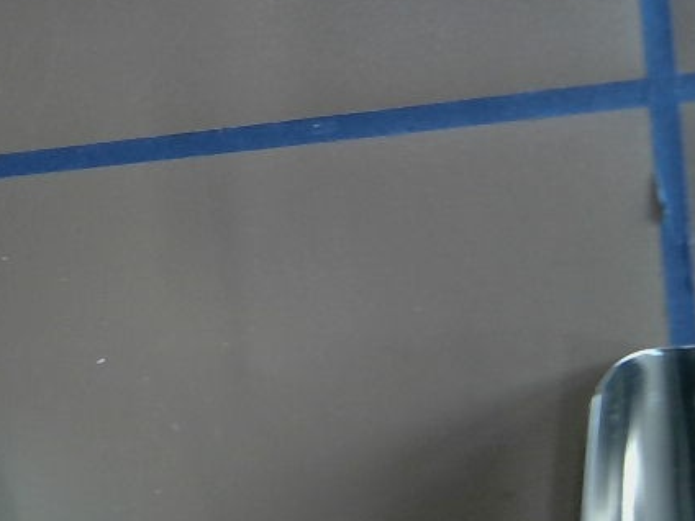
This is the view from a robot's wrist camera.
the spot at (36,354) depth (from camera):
12 inches
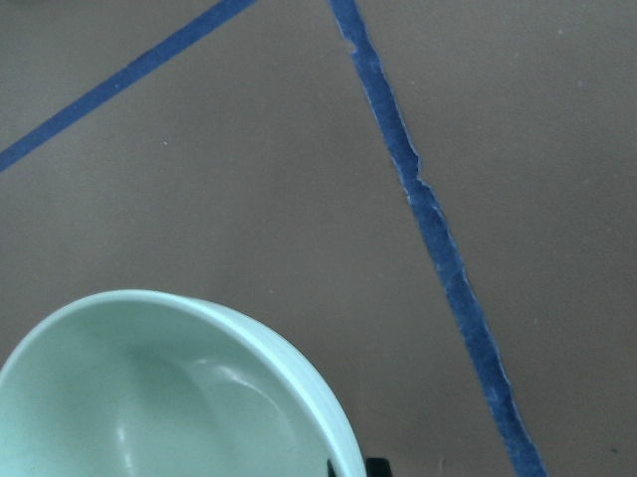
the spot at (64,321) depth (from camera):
7 inches
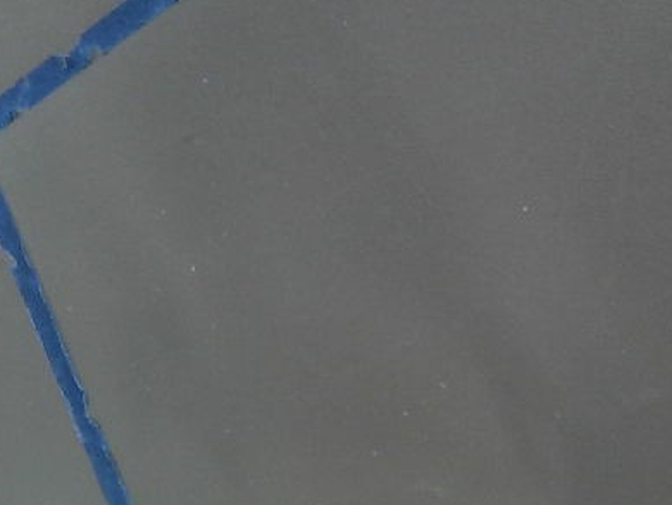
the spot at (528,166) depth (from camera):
8 inches
